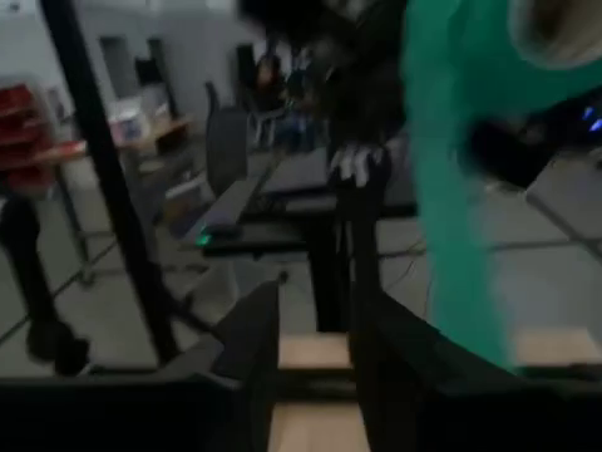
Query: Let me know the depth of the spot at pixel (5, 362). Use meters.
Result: 2.094 m
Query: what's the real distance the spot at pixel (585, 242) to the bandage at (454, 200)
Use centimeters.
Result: 295.5 cm
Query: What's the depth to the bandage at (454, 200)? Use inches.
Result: 5.6 in
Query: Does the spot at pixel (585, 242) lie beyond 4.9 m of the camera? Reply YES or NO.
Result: NO
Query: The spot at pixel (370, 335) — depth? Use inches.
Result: 3.2 in
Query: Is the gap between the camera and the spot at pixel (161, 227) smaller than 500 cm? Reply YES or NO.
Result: YES
